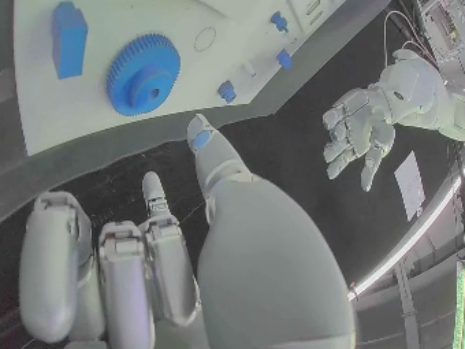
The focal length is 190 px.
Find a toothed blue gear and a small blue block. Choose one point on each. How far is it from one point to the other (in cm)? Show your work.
Toothed blue gear: at (142, 75), depth ≈ 10.5 cm
Small blue block: at (70, 28), depth ≈ 4.6 cm
Gap in the image plane ≈ 1.6 cm
Depth gap = 10.5 - 4.6 = 5.9 cm
Distance = sqrt(gap in the image plane^2 + depth gap^2) = sqrt(1.6^2 + 5.9^2) = 6.1 cm
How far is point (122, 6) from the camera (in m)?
0.073
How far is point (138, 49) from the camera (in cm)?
9.6
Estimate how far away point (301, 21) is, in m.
0.184
